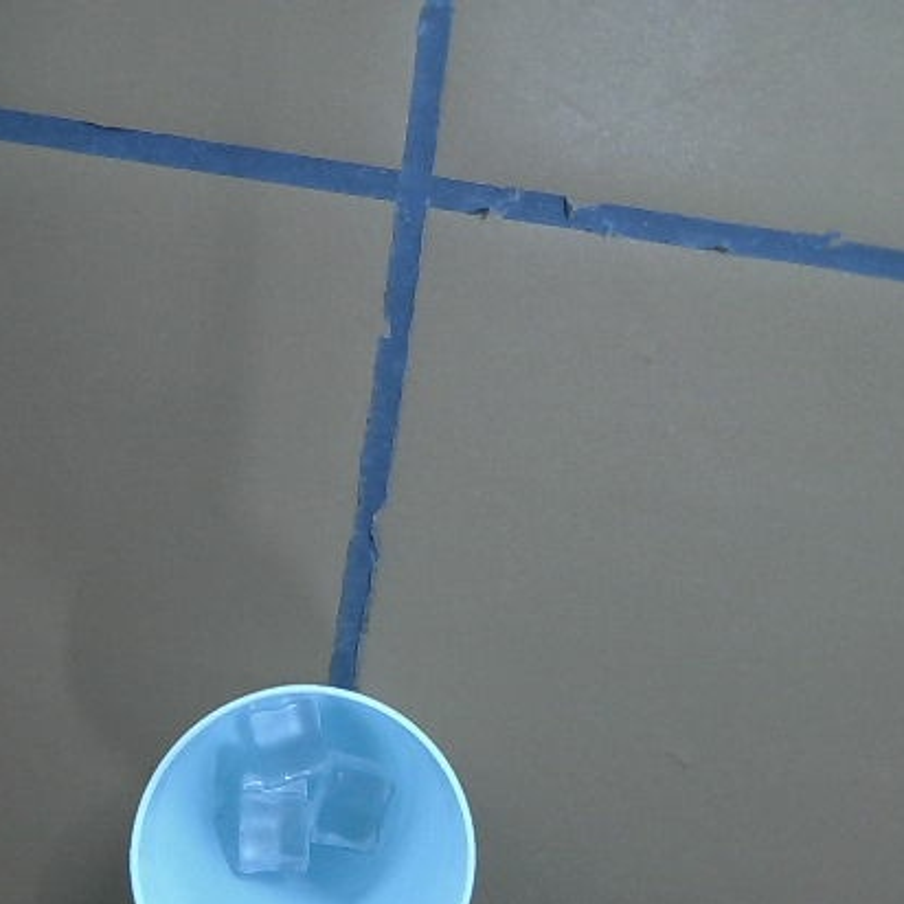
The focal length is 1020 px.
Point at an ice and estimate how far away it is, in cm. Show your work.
Position in the image: (354, 795)
Endpoints: (339, 846), (364, 759)
Size in the image = √((364 − 339)² + (846 − 759)²) = 91 px
True size ≈ 2.7 cm
Depth = focal length × true size ÷ size in the image = 1020 × 2.7 ÷ 91 = 30.3 cm
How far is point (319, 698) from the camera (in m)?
0.250
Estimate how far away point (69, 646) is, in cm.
31.0
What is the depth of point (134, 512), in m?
0.312
